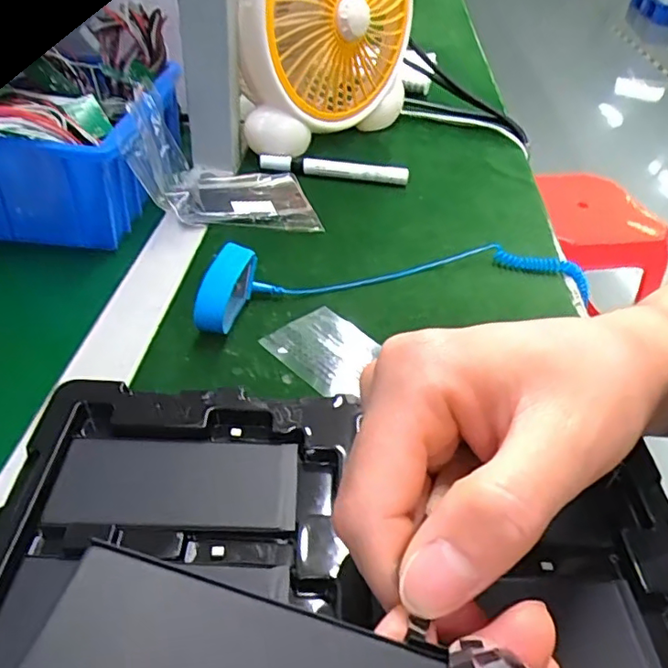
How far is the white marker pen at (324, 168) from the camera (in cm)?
56.1
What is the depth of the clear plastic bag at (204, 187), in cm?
47.9
